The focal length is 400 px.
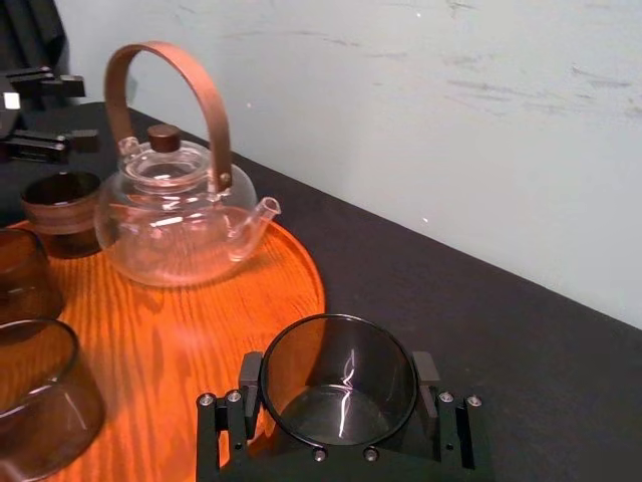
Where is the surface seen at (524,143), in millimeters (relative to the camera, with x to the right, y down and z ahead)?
(179, -93, 349)

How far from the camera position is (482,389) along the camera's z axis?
0.279 m

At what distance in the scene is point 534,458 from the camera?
0.786ft

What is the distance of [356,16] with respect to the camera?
1.322ft

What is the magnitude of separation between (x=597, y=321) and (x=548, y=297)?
4.2 centimetres

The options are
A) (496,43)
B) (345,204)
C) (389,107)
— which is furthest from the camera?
(345,204)

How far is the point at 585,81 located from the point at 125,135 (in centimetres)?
38.6

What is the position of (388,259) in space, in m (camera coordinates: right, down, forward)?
(0.067, 0.013, 0.404)

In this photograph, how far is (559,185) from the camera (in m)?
0.344

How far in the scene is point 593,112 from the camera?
0.308 meters

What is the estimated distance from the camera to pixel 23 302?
0.280 m

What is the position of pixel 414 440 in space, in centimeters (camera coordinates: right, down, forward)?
(5.3, 11.2, 22.7)

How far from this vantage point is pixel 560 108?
0.321 m

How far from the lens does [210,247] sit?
32.5 cm

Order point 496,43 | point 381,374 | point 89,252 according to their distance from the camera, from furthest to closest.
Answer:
point 89,252
point 496,43
point 381,374

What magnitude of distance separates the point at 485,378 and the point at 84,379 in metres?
0.262

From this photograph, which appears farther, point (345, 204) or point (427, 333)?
point (345, 204)

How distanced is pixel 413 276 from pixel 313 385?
20.5cm

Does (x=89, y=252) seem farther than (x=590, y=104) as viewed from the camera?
Yes

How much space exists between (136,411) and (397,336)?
193mm

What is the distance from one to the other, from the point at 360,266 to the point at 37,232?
29.7 cm

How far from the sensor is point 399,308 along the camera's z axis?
0.344 meters
